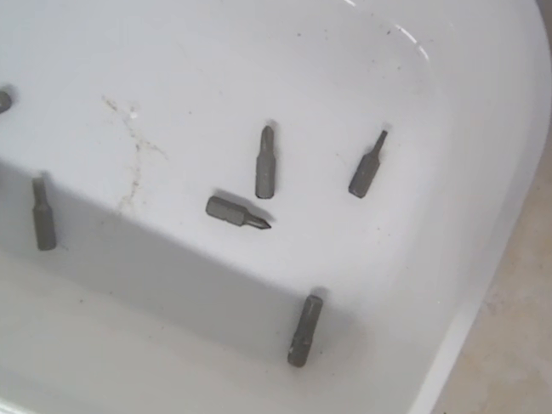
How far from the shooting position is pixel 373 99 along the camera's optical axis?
0.688ft

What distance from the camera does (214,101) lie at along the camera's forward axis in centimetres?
21.4

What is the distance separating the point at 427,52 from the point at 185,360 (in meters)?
0.138

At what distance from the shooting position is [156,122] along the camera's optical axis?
21.6cm

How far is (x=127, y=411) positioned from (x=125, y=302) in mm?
51

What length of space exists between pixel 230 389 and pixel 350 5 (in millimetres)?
137

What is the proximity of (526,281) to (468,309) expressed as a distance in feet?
0.255

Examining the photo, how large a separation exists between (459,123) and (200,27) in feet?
0.328

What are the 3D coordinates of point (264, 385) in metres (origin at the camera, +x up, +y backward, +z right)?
(-0.061, -0.217, -0.003)

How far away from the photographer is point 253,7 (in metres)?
0.208

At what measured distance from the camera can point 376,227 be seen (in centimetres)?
21.6

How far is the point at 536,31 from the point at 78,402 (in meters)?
0.160

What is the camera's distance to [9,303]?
8.10 inches

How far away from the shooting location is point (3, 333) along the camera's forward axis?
0.623ft

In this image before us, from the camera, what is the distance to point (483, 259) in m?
0.153

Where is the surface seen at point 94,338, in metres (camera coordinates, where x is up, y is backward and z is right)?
(-0.042, -0.209, -0.062)

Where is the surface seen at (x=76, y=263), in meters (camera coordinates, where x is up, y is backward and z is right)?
(-0.019, -0.223, -0.073)

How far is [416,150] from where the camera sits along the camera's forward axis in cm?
21.1
